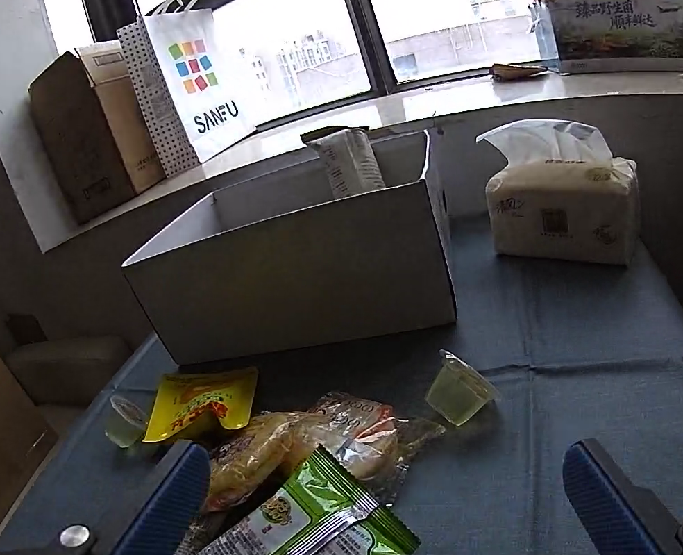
Let me check the distance from the surface at x=493, y=6 to the surface at x=352, y=28. (in inches) Leave out the unit.
14.0
need distance the surface at x=588, y=506 to the surface at x=246, y=324
(in inches) Leave out the unit.
12.9
How far back is the surface at x=493, y=6 relative to the surface at x=246, y=324, as seen by the camera? (in inches) Leave out the unit.
18.3
Who is nearer to the camera, the surface at x=282, y=354 or the surface at x=352, y=28?
surface at x=282, y=354
Which of the surface at x=588, y=506 and the surface at x=198, y=49 is at the front, depth-wise?
surface at x=588, y=506
What's the camera depth reading for the surface at x=46, y=344? (in inches) Leave out the unit.
40.3
how far the surface at x=198, y=49 from the surface at x=282, y=354
(in inches) Leave out the unit.
36.4
